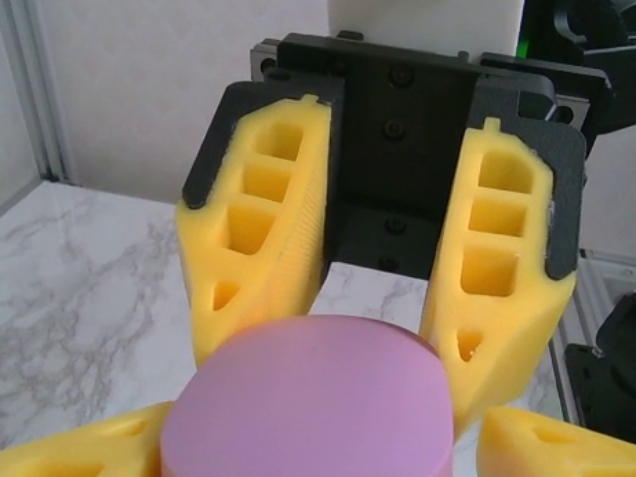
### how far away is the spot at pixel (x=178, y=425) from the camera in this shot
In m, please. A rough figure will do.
Estimated at 0.07 m.

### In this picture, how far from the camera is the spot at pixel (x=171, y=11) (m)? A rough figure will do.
It's 0.70 m away.

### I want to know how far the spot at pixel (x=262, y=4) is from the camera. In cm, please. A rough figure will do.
68 cm or so.

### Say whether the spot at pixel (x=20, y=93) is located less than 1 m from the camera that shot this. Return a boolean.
true

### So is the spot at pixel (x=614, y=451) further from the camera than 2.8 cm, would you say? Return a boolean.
true

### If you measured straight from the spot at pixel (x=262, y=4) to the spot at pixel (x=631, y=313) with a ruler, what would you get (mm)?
Roughly 535 mm.

